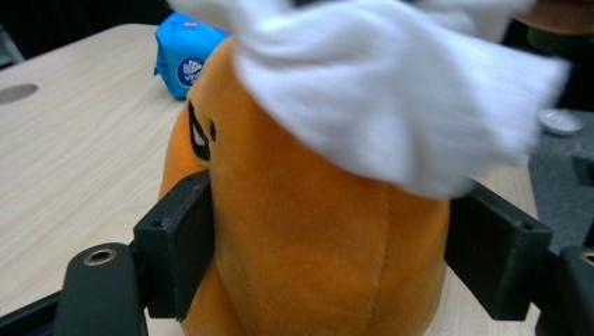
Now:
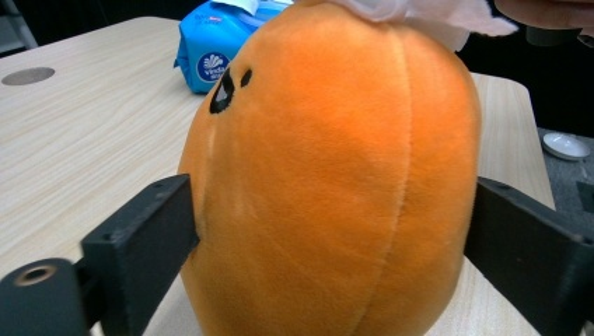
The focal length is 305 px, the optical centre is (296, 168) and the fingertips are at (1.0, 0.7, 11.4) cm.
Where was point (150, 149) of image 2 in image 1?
[135, 158]
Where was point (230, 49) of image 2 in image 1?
[207, 54]
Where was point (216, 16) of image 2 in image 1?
[191, 21]
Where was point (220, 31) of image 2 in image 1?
[196, 36]
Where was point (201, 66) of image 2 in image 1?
[180, 72]
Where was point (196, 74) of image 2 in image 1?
[177, 81]
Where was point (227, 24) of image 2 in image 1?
[203, 28]
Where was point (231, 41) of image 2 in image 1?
[208, 45]
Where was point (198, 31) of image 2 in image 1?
[174, 38]
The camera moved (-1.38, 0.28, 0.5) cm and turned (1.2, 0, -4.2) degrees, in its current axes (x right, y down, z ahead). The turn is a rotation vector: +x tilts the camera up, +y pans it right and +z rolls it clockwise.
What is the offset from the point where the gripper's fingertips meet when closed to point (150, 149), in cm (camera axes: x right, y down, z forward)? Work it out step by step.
In image 1: (135, 158)
Lens distortion: small
Without the rotation = (135, 158) rotated by (-1.2, 0, 4.2) degrees = (136, 153)
Disparity in x = 136 - 150 = -14 px
Pixels from centre = 136 - 296 = -160 px
Depth = (focal length * move right - pixels from centre * move ahead) / disparity = (305 * (-1.38) - (-160) * 0.5) / (-14) = (-420.9 - (-80)) / (-14) = -340.9 / (-14) = 24.3 cm
Right of the camera = (x - centre x) * depth / focal length = (150 - 296) * 24.3 / 305 = -11.6 cm
Down from the camera = (y - centre y) * depth / focal length = (149 - 168) * 24.3 / 305 = -1.5 cm
From the fingertips = (right, down, depth) - fingertips = (-11.6, -1.5, 24.3) - (1.0, 0.7, 11.4) = (-12.6, -2.2, 12.9) cm
Is that point where the fingertips would close? no
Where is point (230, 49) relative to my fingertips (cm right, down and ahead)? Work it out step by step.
In image 1: (207, 54)
Lens distortion: small
Without the rotation = (207, 54) rotated by (-1.2, 0, 4.2) degrees = (216, 55)
Disparity in x = 216 - 230 = -14 px
Pixels from centre = 216 - 296 = -80 px
Depth = (focal length * move right - pixels from centre * move ahead) / disparity = (305 * (-1.38) - (-80) * 0.5) / (-14) = (-420.9 - (-40)) / (-14) = -380.9 / (-14) = 27.2 cm
Right of the camera = (x - centre x) * depth / focal length = (230 - 296) * 27.2 / 305 = -5.9 cm
Down from the camera = (y - centre y) * depth / focal length = (49 - 168) * 27.2 / 305 = -10.6 cm
From the fingertips = (right, down, depth) - fingertips = (-5.9, -10.6, 27.2) - (1.0, 0.7, 11.4) = (-6.9, -11.3, 15.8) cm
Is that point where the fingertips would close? no
